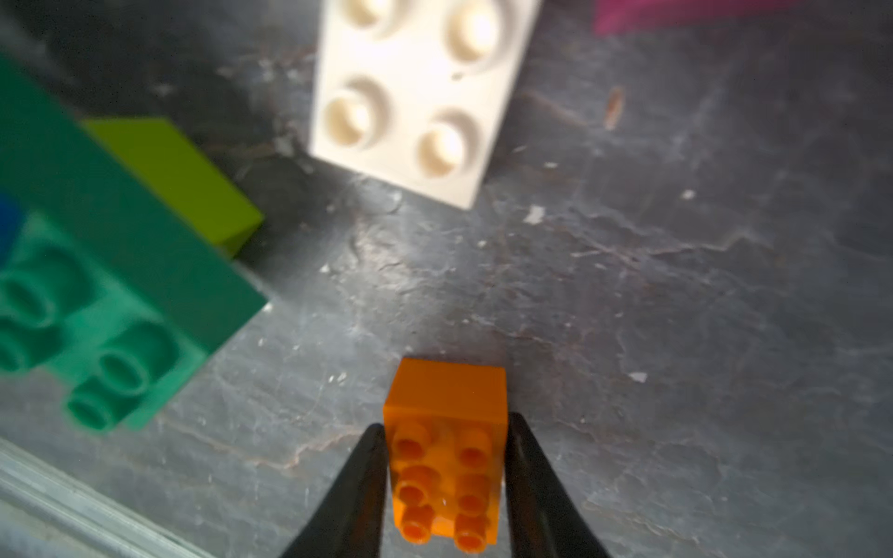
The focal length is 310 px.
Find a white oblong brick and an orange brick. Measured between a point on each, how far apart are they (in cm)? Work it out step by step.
White oblong brick: pixel (416, 96), depth ≈ 5.4 cm
Orange brick: pixel (447, 401), depth ≈ 8.3 cm
Difference across the image ≈ 6.1 cm
Depth difference = 8.3 - 5.4 = 2.9 cm
Straight-line distance = √(difference across the image² + depth difference²) = √(6.1² + 2.9²) = 6.8 cm
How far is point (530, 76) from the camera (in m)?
0.07
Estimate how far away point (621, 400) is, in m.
0.09
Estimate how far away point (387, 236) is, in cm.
8.3
